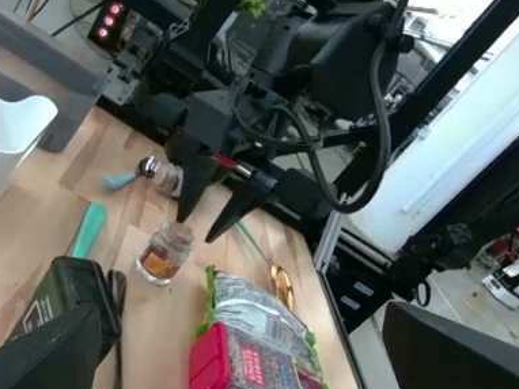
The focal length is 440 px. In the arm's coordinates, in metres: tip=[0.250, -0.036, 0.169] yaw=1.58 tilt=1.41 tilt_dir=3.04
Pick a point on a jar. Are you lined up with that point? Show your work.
Jar: at (162, 253)
Going straight down, the gripper lands: below the image
Error right in the image ≈ 0.044 m
Error up in the image ≈ 0.272 m
Image right, in the arm's axes = (cos(yaw), sin(yaw)) = (cos(1.58), sin(1.58)) = (-0.009, 1.000)
Image up, in the arm's axes = (-sin(yaw), cos(yaw)) = (-1.000, -0.009)
Move = error right × image right + error up × image up = 0.044 × (-0.009, 1.000) + 0.272 × (-1.000, -0.009) = (-0.272, 0.042) m
New position = tip + move = (0.250, -0.036) + (-0.272, 0.042) = (-0.022, 0.006) m
Length of the move = √((-0.272)² + 0.042²) = 0.275 m
Lined up (within 0.02 m)? 0.275 ≥ 0.02, so no
